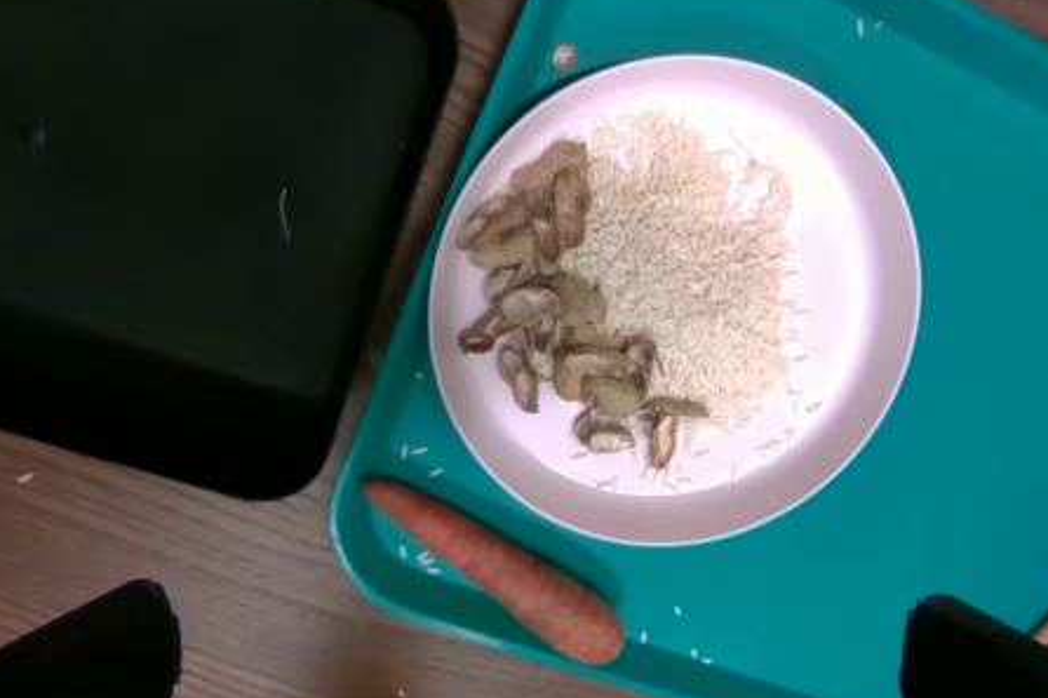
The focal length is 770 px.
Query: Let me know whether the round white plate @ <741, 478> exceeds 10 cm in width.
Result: yes
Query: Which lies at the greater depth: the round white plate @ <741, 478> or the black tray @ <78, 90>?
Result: The more distant is the round white plate.
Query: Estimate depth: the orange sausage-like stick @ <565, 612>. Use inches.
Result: Around 12.2 in.
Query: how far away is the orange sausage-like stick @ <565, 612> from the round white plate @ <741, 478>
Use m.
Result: Approximately 0.092 m.
